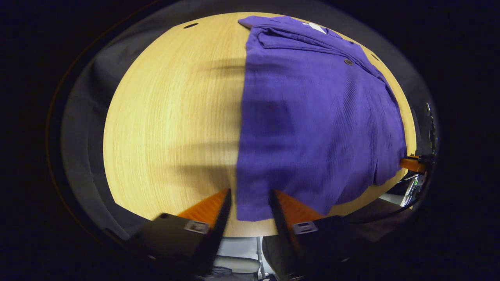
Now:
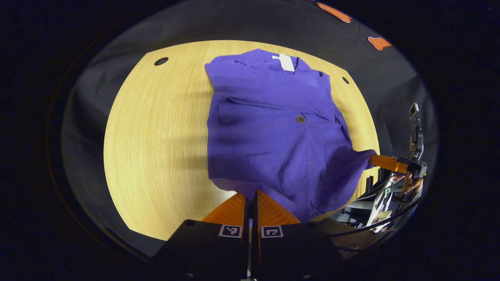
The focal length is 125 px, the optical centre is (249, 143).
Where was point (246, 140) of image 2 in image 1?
[296, 63]
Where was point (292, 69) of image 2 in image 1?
[324, 33]
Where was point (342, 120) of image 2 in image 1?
[383, 80]
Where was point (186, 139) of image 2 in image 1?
[216, 61]
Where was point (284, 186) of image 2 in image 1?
[352, 127]
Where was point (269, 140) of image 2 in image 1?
[323, 70]
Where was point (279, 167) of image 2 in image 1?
[343, 100]
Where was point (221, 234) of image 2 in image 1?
on the gripper
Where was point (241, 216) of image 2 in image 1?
on the gripper
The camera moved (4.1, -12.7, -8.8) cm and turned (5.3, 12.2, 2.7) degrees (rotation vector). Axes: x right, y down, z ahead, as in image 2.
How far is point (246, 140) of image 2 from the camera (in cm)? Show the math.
In image 1: (296, 63)
Lens distortion: too large to triangulate
Depth ≈ 26.6 cm
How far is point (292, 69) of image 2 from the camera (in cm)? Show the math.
In image 1: (324, 33)
Lens distortion: too large to triangulate
Depth ≈ 36.3 cm
